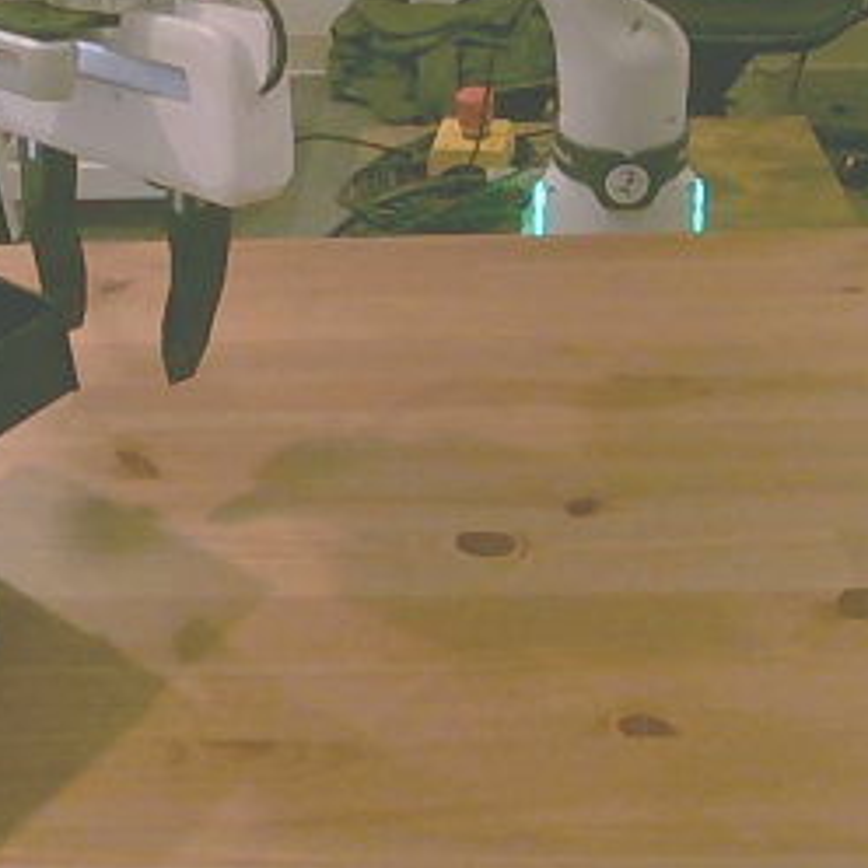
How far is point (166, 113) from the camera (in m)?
0.573
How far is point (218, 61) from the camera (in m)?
0.544
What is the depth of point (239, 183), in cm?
55.8
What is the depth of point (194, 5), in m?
0.563
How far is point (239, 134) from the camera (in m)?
0.550
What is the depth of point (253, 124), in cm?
55.3
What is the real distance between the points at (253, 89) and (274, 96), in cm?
1.2
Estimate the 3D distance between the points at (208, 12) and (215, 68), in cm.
2.4
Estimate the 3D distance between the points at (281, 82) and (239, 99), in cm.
2.4
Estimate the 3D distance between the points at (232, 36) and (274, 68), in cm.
2.1
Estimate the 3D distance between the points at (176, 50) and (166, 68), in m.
0.014
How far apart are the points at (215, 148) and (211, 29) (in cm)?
4.8
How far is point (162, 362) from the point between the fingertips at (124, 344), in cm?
4.5
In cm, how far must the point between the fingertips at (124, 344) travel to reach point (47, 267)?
5.5
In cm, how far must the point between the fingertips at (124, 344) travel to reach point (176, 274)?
7.6
